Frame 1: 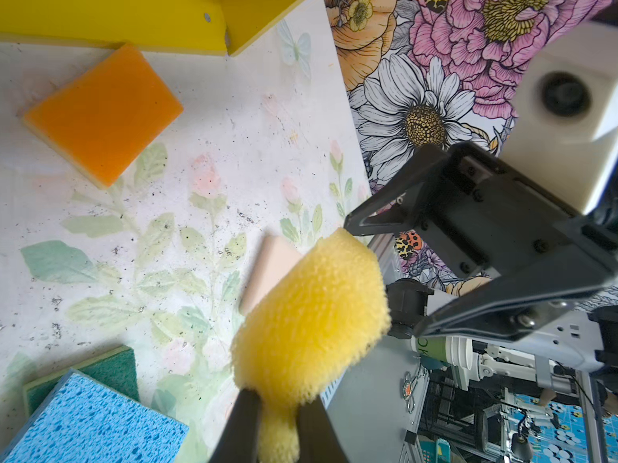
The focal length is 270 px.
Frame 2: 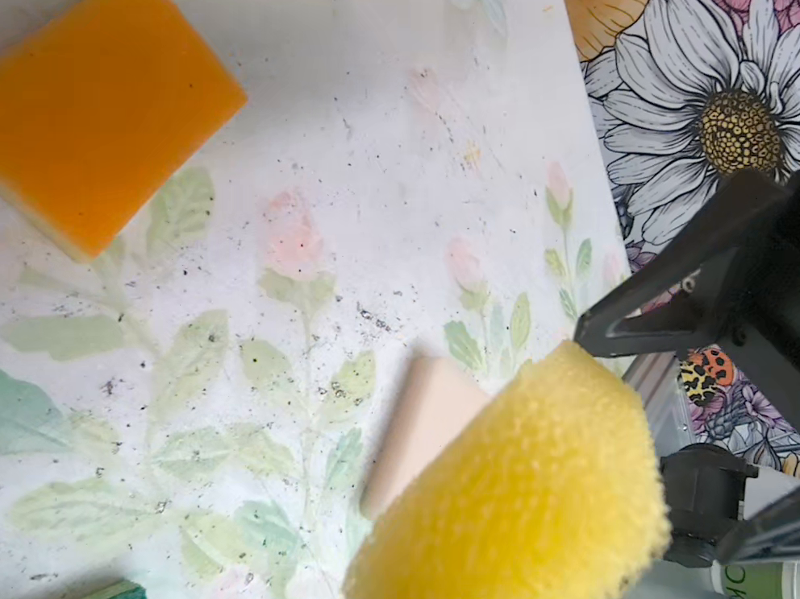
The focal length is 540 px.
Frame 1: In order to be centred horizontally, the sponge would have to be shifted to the right.
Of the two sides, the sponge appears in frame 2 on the left.
